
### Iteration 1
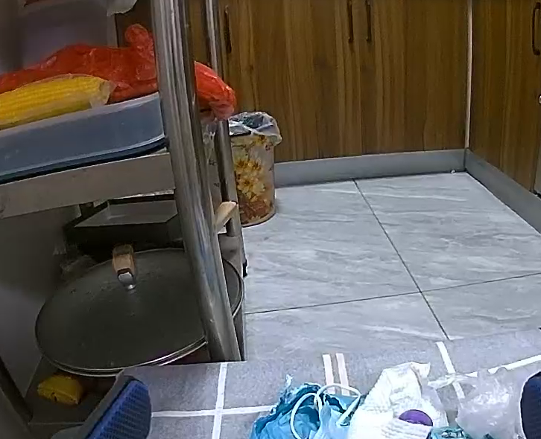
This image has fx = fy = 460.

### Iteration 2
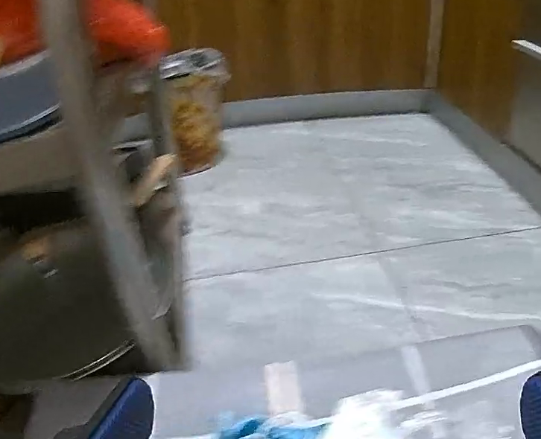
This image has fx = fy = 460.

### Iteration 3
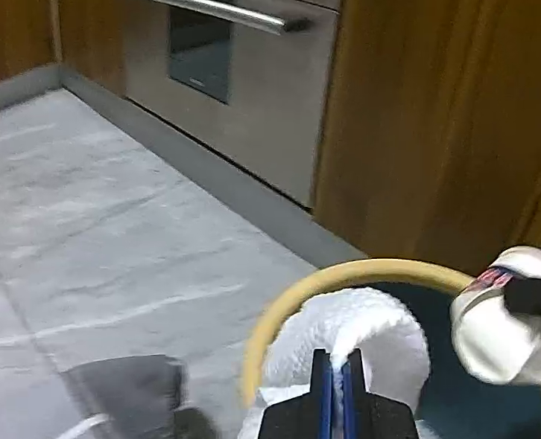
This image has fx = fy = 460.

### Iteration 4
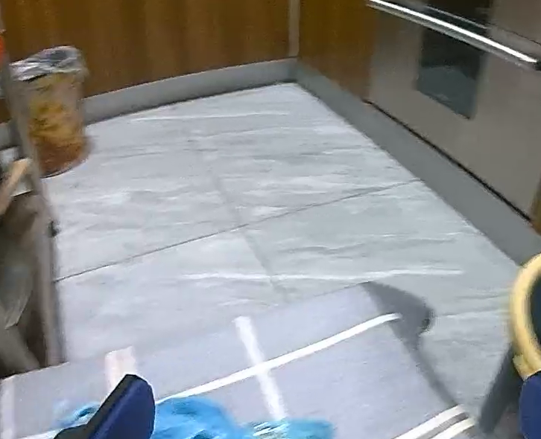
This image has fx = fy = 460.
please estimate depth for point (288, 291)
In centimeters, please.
79.3 centimetres
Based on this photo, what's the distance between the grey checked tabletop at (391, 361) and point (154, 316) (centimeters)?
48.5 centimetres
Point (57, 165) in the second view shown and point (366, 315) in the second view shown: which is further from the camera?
point (366, 315) in the second view shown
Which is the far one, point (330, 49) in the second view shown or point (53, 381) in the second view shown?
point (330, 49) in the second view shown
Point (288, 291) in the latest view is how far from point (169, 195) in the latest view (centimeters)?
41.8 centimetres
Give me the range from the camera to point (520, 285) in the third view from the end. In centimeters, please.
80.1 centimetres
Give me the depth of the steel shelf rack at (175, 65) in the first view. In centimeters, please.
40.9 centimetres
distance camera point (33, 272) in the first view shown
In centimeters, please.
79.7 centimetres
